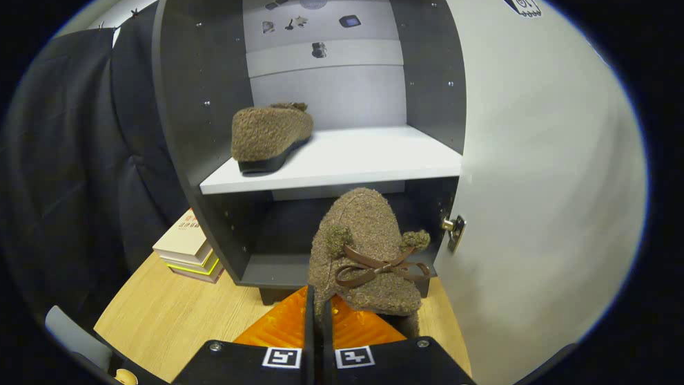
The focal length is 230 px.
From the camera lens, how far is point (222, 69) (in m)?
0.288

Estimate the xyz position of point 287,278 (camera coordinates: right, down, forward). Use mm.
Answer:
(-81, 151, 317)

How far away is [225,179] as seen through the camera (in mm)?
252

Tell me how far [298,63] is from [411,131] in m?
0.283

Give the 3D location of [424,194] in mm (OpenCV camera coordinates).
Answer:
(154, 4, 405)

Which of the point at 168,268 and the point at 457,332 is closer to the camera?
the point at 457,332

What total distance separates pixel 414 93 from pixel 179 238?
2.068 ft

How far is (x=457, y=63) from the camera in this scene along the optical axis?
8.45 inches

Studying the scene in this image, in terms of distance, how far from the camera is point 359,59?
15.71 inches

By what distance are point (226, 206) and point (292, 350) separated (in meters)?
0.298

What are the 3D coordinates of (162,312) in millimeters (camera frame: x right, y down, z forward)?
(-393, 314, 316)

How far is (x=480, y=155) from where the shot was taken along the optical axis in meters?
0.198

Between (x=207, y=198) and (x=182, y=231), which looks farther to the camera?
(x=182, y=231)

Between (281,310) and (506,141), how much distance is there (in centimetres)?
21.8

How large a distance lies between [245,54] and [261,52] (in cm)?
3.5

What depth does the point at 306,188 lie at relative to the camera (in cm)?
54.4

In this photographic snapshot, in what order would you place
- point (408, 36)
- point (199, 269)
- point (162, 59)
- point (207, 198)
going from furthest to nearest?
1. point (199, 269)
2. point (408, 36)
3. point (207, 198)
4. point (162, 59)

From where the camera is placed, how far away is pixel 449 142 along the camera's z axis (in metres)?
0.302

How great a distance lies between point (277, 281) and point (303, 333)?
25.6 centimetres

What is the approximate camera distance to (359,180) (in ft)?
0.792

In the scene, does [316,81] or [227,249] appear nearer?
[227,249]

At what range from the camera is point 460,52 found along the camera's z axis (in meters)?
0.195

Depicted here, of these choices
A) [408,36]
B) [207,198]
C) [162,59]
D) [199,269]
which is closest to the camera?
[162,59]
